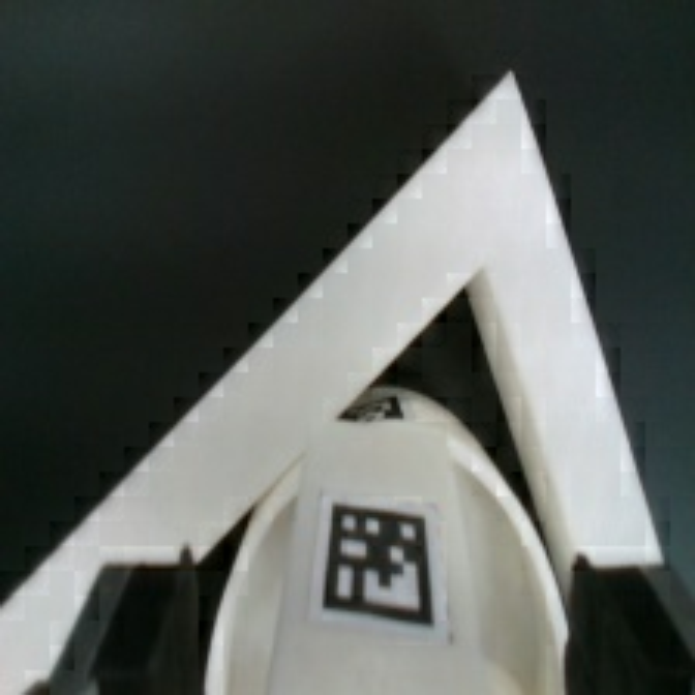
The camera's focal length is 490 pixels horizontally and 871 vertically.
How long would a straight line from the surface at (72, 110) to the surface at (82, 473) be, in inches? 2.5 inches.
How far off is the surface at (29, 203) from whoever took this picture, in inches? 6.0 inches.
How much is the distance from the surface at (54, 271) to the surface at (299, 94), in inches? 3.3 inches.
Tell me how much more distant the surface at (54, 271) is than the surface at (442, 252). (in inches) 1.1 inches.
How far does the camera sit from the surface at (367, 85), in inches? 6.0 inches.
